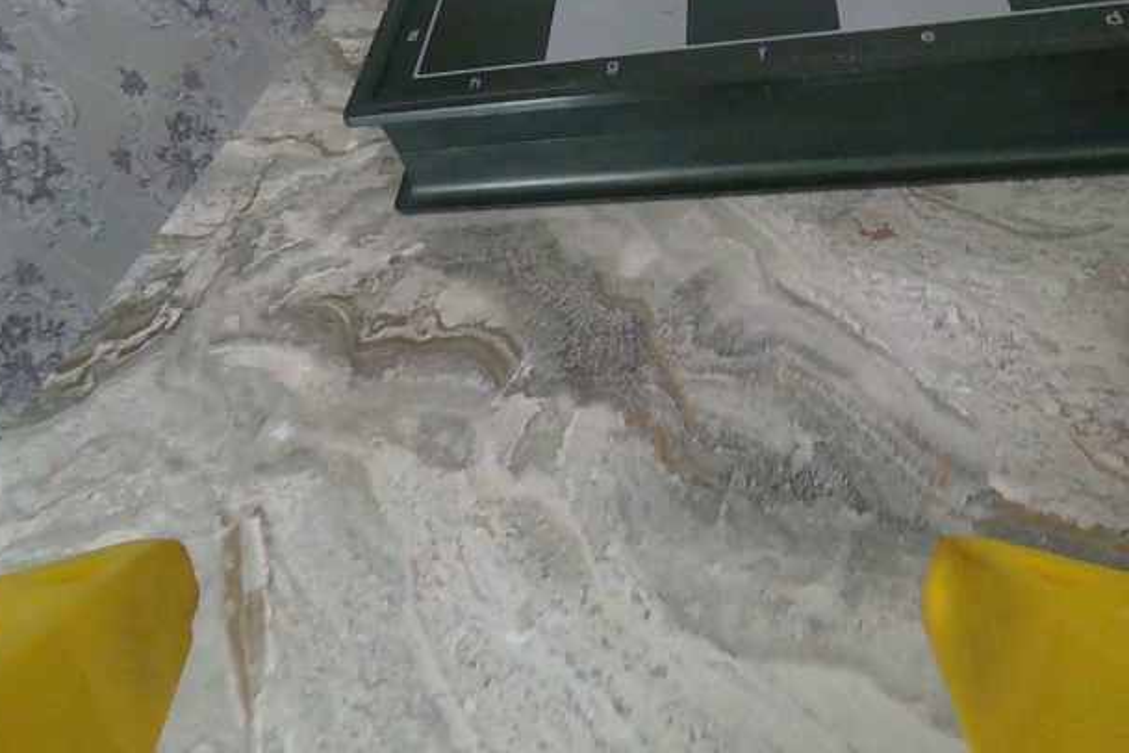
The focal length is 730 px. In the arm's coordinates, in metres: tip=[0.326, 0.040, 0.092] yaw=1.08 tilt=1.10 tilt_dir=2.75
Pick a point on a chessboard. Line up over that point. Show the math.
Chessboard: pixel (603, 30)
Spot straight below the gripper: (625, 686)
Error right in the image: about 0.010 m, after correcting for the viewing angle (in raw pixels, the point is left of the landing spot)
Error up in the image: about 0.162 m
Image right, in the arm's axes = (cos(yaw), sin(yaw)) = (cos(1.08), sin(1.08)) = (0.471, 0.882)
Image up, in the arm's axes = (-sin(yaw), cos(yaw)) = (-0.882, 0.471)
Move = error right * image right + error up * image up = 0.010 * (0.471, 0.882) + 0.162 * (-0.882, 0.471) = (-0.138, 0.085) m
New position = tip + move = (0.326, 0.040) + (-0.138, 0.085) = (0.188, 0.125) m
Length of the move = sqrt((-0.138)^2 + 0.085^2) = 0.162 m
Lined up before moving (within 0.02 m)? 0.162 >= 0.02, so no
